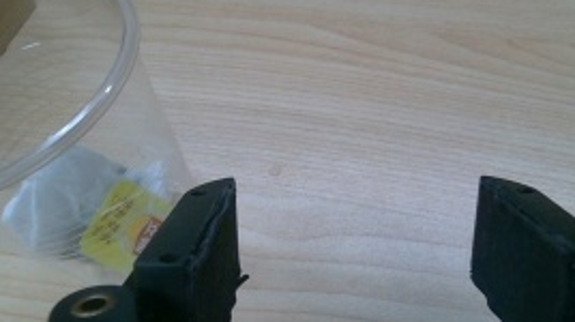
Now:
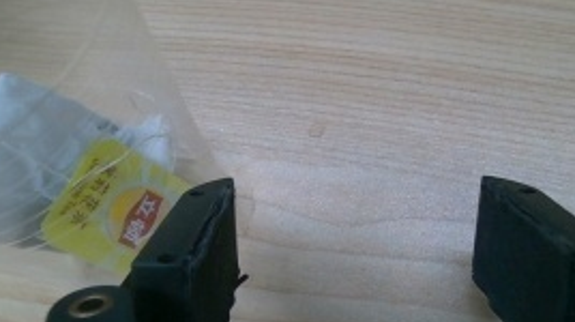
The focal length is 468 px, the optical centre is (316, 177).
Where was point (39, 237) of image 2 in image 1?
[77, 250]
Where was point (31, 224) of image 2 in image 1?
[72, 242]
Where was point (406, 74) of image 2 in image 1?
[341, 128]
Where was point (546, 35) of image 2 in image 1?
[441, 101]
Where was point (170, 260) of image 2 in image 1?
on the gripper
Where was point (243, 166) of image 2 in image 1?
hidden
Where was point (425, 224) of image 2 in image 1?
[352, 238]
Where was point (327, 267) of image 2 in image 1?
[282, 270]
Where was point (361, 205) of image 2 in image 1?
[307, 225]
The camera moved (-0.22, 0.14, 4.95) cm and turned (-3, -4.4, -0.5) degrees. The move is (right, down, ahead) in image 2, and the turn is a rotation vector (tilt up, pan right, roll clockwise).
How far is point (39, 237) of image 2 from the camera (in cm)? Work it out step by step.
Same point in image 1: (77, 250)
Lens distortion: small
Without the rotation = (77, 250) rotated by (3, 4.4, 0.5) degrees = (122, 221)
Shift in x = 122 − 39 = 83 px
Pixels from centre = 122 − 316 = -194 px
Depth = (focal length × move right − pixels from centre × move ahead) / shift = (468 × (-0.22) − (-194) × 4.95) / 83 = (-102.96 − (-960.3)) / 83 = 857.34 / 83 = 10.3 cm
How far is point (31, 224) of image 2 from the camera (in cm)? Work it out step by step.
Same point in image 1: (72, 242)
Lens distortion: small
Without the rotation = (72, 242) rotated by (3, 4.4, 0.5) degrees = (117, 213)
Shift in x = 117 − 31 = 86 px
Pixels from centre = 117 − 316 = -199 px
Depth = (focal length × move right − pixels from centre × move ahead) / shift = (468 × (-0.22) − (-199) × 4.95) / 86 = (-102.96 − (-985.05)) / 86 = 882.09 / 86 = 10.3 cm
